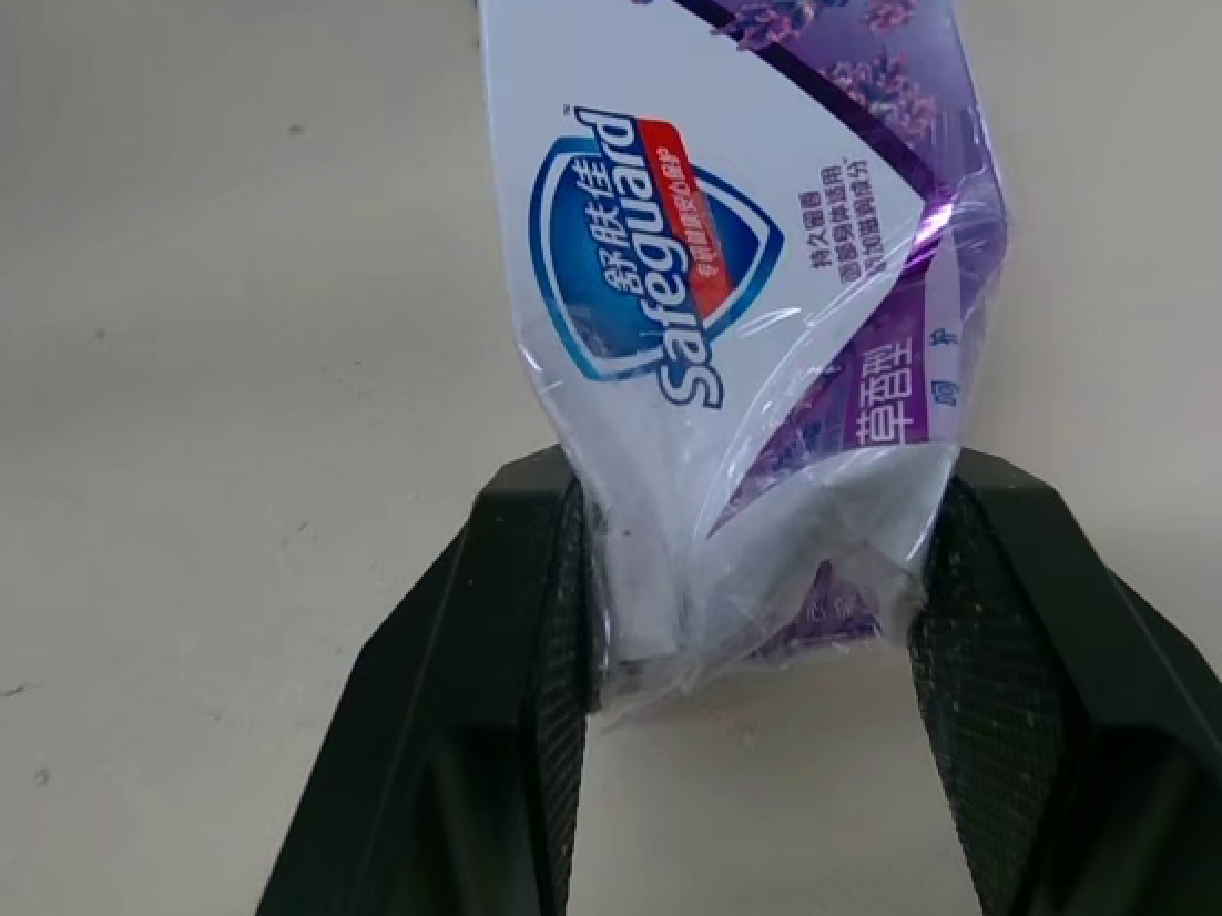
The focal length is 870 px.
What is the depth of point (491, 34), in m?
0.107
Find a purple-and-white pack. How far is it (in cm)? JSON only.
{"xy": [750, 200], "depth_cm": 9.7}
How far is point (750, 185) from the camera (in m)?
0.098
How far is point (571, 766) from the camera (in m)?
0.074
